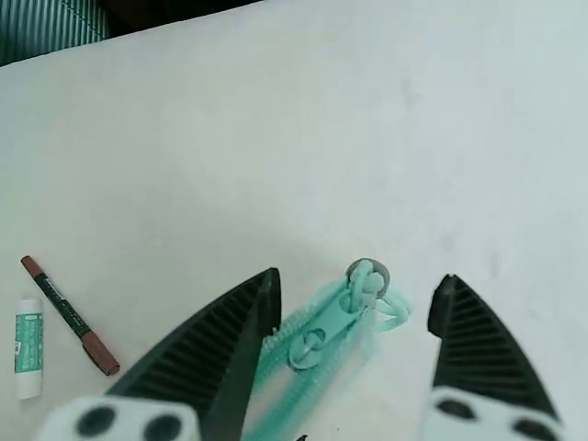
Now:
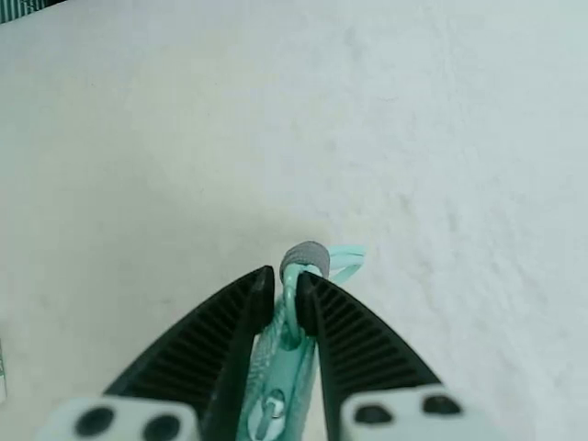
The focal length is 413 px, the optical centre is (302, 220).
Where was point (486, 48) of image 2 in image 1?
[530, 108]
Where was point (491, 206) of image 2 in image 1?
[528, 254]
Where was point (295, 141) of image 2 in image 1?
[344, 176]
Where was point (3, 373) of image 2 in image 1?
[41, 367]
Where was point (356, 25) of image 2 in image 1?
[409, 77]
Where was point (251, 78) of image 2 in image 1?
[308, 116]
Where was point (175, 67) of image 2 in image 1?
[240, 101]
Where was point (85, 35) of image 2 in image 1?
[161, 65]
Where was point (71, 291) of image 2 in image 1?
[118, 297]
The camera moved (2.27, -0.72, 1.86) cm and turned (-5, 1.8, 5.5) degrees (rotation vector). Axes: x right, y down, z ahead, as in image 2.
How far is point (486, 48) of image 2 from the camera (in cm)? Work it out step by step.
Match in image 1: (530, 108)
Lens distortion: small
Without the rotation = (530, 108) rotated by (5, -1.8, -5.5) degrees = (506, 49)
Disparity in x = 506 − 486 = 20 px
Pixels from centre = 506 − 302 = 204 px
Depth = (focal length × move right − pixels from centre × move ahead) ÷ disparity = (413 × 2.27 − 204 × 1.86) ÷ 20 = (937.51 − 379.44) ÷ 20 = 558.07 ÷ 20 = 27.9 cm
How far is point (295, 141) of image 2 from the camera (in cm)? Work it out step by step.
Match in image 1: (344, 176)
Lens distortion: small
Without the rotation = (344, 176) rotated by (5, -1.8, -5.5) degrees = (325, 136)
Disparity in x = 325 − 295 = 30 px
Pixels from centre = 325 − 302 = 23 px
Depth = (focal length × move right − pixels from centre × move ahead) ÷ disparity = (413 × 2.27 − 23 × 1.86) ÷ 30 = (937.51 − 42.78) ÷ 30 = 894.73 ÷ 30 = 29.8 cm
